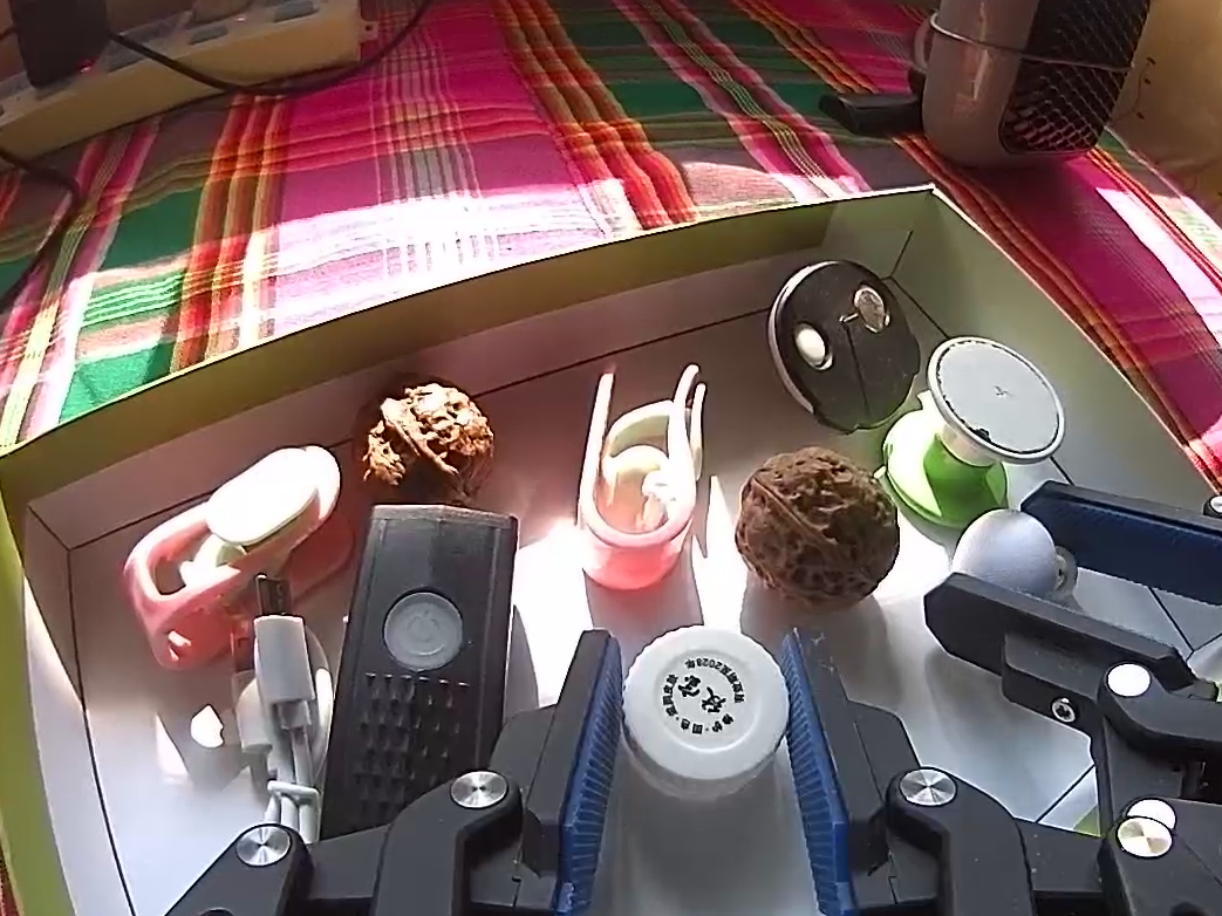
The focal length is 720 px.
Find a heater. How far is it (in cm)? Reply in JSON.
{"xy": [1039, 25], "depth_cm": 21.3}
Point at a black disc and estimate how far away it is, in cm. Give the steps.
Position in the image: (846, 359)
Edge pixels: (821, 261), (867, 430)
Span in pixels = √((867 - 821)² + (430 - 261)²) = 175 px
True span ≈ 4.2 cm
Depth = focal length · true span / span in pixels = 720 · 4.2 / 175 = 17.3 cm
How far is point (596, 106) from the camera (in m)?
0.26
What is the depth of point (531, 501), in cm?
14.6
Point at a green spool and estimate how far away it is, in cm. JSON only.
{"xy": [981, 435], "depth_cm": 13.8}
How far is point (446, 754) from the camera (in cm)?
9.5
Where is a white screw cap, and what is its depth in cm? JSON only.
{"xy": [705, 710], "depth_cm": 10.8}
